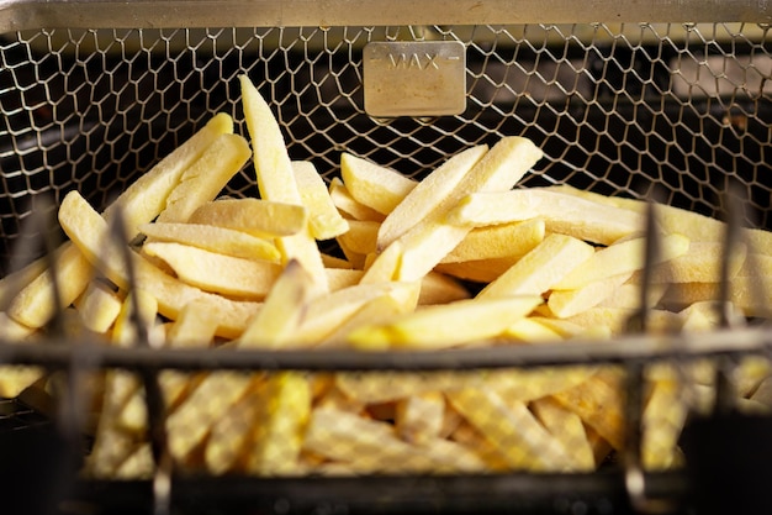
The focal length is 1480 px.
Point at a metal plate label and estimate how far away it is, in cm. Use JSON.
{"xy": [414, 78], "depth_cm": 50.3}
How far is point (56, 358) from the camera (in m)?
0.335
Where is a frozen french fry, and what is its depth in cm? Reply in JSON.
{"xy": [143, 271], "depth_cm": 42.0}
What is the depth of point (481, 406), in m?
0.362
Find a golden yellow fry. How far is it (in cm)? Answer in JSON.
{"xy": [132, 213], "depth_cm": 45.1}
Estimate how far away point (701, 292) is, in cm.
44.5
